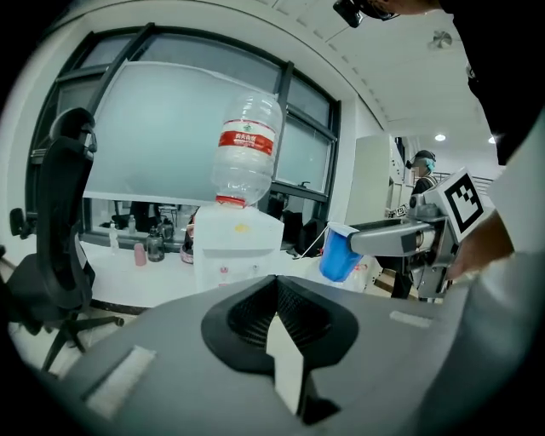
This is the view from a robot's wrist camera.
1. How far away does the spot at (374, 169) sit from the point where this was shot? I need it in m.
Approximately 1.059 m.
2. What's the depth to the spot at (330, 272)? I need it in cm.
Estimated at 16.2 cm.
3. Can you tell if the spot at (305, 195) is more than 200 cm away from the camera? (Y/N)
N.
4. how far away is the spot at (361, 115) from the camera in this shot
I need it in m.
Its depth is about 1.245 m.
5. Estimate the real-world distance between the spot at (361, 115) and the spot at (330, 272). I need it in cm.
That's roughly 209.6 cm.
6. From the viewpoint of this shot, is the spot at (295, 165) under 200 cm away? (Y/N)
Y.
